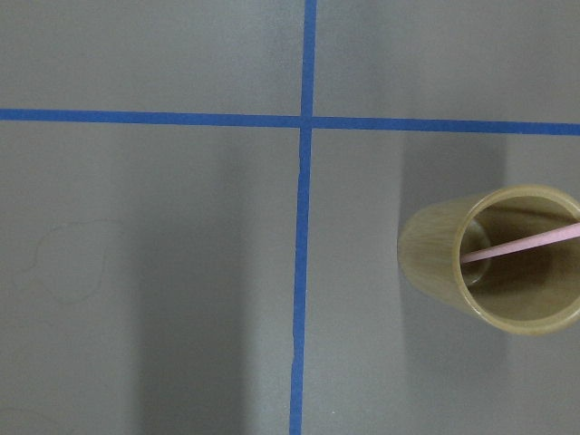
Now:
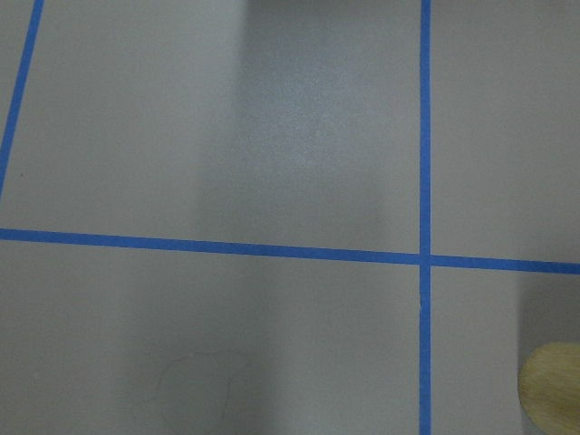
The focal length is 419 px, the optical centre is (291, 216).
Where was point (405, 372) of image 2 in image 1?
[282, 237]
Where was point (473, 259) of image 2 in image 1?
[358, 120]
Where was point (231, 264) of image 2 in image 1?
[101, 133]
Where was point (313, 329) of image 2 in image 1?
[187, 197]
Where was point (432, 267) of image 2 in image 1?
[314, 130]
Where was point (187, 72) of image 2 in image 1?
out of view
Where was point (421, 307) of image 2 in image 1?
[300, 172]
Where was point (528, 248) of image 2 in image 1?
[419, 106]
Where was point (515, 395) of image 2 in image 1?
[393, 257]
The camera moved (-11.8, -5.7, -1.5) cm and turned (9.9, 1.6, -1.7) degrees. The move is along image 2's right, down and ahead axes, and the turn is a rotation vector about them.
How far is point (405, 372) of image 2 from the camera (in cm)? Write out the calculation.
Match in image 1: (282, 237)
Lens distortion: small
Corrected for the turn = (282, 237) rotated by (-9.9, -1.6, 1.7) degrees = (268, 311)
Shift in x = 268 - 405 = -137 px
Pixels from centre = 268 - 291 = -23 px
Depth = (focal length * move right - pixels from centre * move ahead) / shift = (419 * (-11.8) - (-23) * (-1.5)) / (-137) = (-4944.2 - 34.5) / (-137) = -4978.7 / (-137) = 36.3 cm
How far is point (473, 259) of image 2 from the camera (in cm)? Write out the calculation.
Match in image 1: (358, 120)
Lens distortion: small
Corrected for the turn = (358, 120) rotated by (-9.9, -1.6, 1.7) degrees = (346, 196)
Shift in x = 346 - 473 = -127 px
Pixels from centre = 346 - 291 = 55 px
Depth = (focal length * move right - pixels from centre * move ahead) / shift = (419 * (-11.8) - 55 * (-1.5)) / (-127) = (-4944.2 - (-82.5)) / (-127) = -4861.7 / (-127) = 38.3 cm
